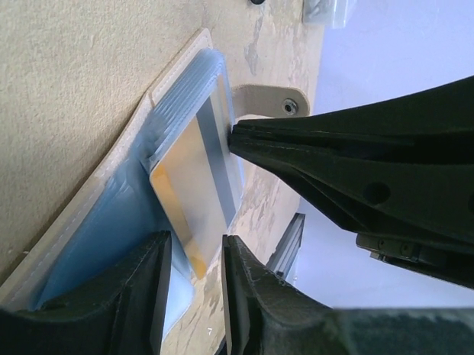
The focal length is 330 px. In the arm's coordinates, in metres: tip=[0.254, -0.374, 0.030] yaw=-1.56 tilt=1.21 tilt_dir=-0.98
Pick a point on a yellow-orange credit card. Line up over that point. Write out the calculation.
Yellow-orange credit card: pixel (193, 183)
Where the gripper would land: (195, 239)
Offset right in the image ~ 0.006 m
Offset up in the image ~ 0.024 m
Image right, in the arm's axes = (cos(yaw), sin(yaw)) = (cos(-1.56), sin(-1.56)) = (0.011, -1.000)
Image up, in the arm's axes = (-sin(yaw), cos(yaw)) = (1.000, 0.011)
Move = offset right * image right + offset up * image up = 0.006 * (0.011, -1.000) + 0.024 * (1.000, 0.011) = (0.024, -0.006) m
Target = tip + move = (0.254, -0.374) + (0.024, -0.006) = (0.278, -0.380) m
Length of the move = sqrt(0.024**2 + (-0.006)**2) = 0.025 m
Lined up before moving (within 0.02 m)? 0.025 >= 0.02, so no
